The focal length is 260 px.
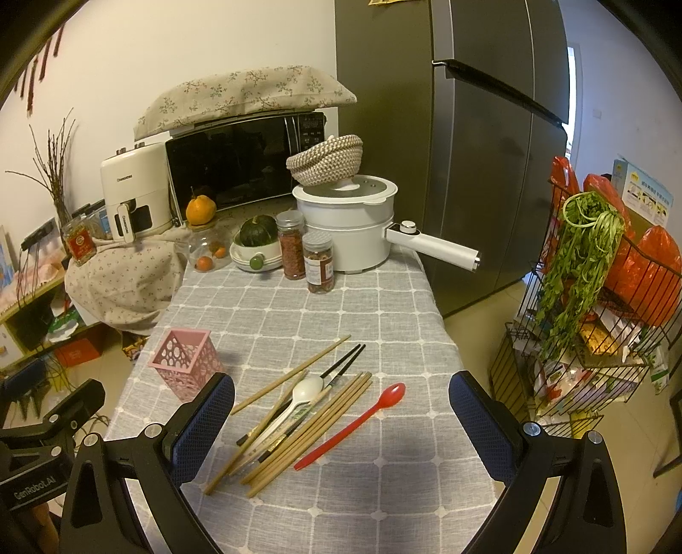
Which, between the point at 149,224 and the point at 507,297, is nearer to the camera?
the point at 149,224

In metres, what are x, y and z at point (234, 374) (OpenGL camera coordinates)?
(-0.175, -0.120, -0.385)

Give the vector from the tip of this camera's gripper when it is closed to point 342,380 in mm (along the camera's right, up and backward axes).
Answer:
(-3, -83, -248)

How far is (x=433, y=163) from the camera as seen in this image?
55.7 cm

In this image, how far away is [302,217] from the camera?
20.18 inches

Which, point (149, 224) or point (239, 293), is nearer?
point (239, 293)

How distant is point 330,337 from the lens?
446 millimetres

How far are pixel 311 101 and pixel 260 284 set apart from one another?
50.2 centimetres

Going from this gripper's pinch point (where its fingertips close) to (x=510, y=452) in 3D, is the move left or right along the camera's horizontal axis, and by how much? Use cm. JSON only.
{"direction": "right", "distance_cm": 4.8}

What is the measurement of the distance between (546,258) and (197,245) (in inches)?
31.60

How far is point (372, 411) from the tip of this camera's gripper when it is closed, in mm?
232

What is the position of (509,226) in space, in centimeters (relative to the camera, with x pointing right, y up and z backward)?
(58.6, 25.8, -76.8)

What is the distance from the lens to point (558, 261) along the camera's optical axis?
27.9 cm

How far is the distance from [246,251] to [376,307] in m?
0.315

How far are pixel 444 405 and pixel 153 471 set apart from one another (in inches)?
14.07

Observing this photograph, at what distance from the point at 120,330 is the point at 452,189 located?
3.623 feet

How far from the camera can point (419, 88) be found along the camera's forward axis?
0.476 meters

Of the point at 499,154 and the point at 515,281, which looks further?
the point at 515,281

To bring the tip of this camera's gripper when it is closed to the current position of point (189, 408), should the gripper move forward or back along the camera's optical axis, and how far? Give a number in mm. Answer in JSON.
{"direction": "back", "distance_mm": 55}

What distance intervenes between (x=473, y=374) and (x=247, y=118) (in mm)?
977

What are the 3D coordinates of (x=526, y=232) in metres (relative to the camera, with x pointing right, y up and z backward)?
(0.744, 0.275, -0.850)

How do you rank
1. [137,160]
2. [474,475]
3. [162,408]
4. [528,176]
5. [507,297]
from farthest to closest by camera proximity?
[507,297] > [528,176] > [137,160] > [162,408] > [474,475]

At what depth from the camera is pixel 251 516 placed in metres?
0.212

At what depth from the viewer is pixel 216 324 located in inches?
18.50

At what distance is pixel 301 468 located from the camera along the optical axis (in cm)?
26.9

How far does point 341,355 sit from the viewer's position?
416mm

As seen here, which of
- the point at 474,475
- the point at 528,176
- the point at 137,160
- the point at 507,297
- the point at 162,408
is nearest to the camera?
the point at 474,475
